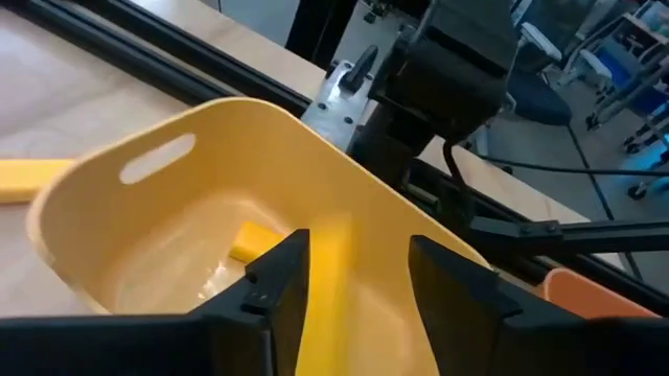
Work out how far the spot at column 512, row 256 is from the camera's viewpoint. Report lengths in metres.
0.309 metres
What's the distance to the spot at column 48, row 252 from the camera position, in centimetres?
11.8 centimetres
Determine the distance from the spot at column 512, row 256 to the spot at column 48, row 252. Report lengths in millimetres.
327 millimetres
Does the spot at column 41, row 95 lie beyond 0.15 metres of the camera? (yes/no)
Yes
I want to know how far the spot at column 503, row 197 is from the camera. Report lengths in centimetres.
41.0 centimetres
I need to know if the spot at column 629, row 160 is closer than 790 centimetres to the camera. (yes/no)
Yes
